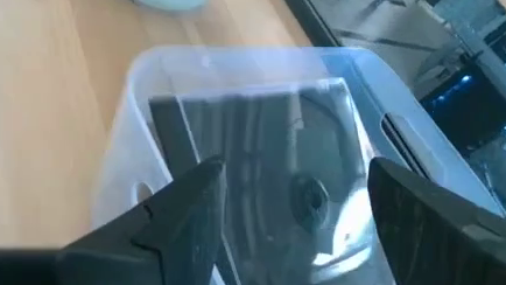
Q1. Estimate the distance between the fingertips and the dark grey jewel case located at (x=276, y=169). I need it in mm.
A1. 64mm.

